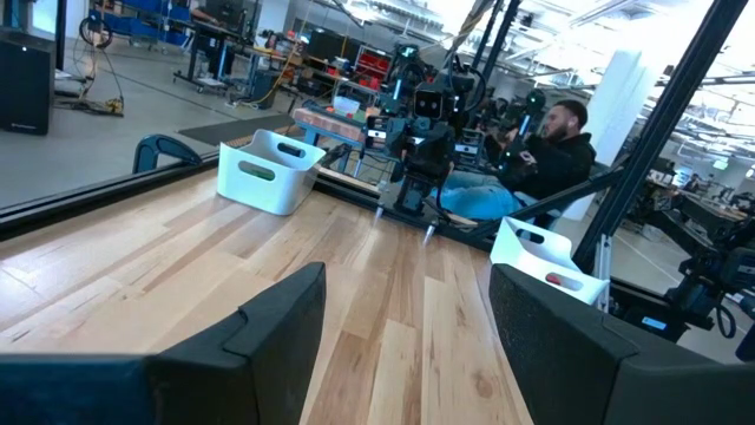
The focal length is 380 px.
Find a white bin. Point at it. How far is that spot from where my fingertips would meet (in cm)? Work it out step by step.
Where the fingertips would meet: pixel (415, 283), depth ≈ 11.0 cm
White bin: pixel (514, 248), depth ≈ 61.4 cm
Ahead = object depth - fingertip depth = 61.4 - 11.0 = 50.4 cm
Right of the fingertips ≈ 20.7 cm
Down from the fingertips ≈ 3.3 cm
Distance = √(ahead² + right² + down²) = √(50.4² + 20.7² + 3.3²) = 54.6 cm
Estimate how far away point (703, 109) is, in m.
3.757
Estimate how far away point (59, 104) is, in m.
3.416
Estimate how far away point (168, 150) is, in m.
0.620
